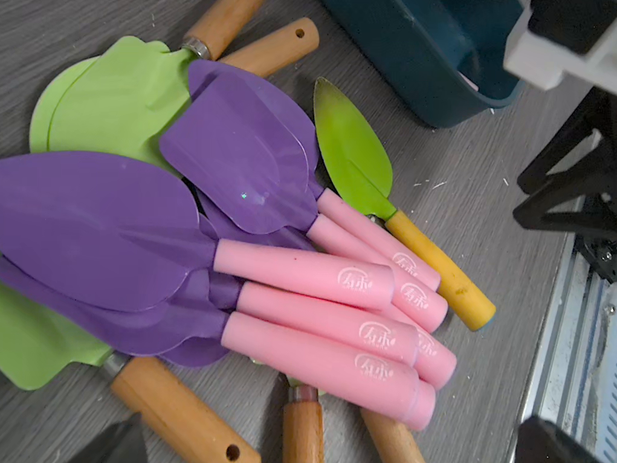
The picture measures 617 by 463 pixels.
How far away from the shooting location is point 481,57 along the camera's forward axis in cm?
41.9

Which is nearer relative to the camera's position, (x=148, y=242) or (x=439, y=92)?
(x=148, y=242)

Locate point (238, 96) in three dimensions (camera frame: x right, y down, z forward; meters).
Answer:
(-0.042, -0.077, 0.245)

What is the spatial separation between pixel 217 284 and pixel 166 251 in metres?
0.03

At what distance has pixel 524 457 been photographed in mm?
94

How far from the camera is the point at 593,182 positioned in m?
0.21

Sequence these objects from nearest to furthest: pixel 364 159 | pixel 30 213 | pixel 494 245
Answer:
pixel 30 213 → pixel 364 159 → pixel 494 245

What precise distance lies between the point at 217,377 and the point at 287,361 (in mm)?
52

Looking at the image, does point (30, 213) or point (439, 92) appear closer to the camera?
point (30, 213)

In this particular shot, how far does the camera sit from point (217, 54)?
0.862ft

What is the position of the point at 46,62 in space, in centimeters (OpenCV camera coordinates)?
(-14.6, -8.9, 22.9)

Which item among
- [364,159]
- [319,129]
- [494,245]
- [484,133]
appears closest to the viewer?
[319,129]

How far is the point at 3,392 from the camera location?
187 millimetres

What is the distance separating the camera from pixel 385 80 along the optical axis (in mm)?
357

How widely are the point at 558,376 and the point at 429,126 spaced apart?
9.55 inches

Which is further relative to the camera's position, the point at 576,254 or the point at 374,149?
the point at 576,254

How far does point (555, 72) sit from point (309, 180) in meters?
0.15

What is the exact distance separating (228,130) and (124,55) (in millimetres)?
70

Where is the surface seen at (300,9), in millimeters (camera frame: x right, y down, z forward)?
(-6, -173, 331)

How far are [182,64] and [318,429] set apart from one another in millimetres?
215

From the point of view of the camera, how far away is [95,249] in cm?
19.6

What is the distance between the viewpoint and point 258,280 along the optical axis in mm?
223

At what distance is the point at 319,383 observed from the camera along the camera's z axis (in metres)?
0.20
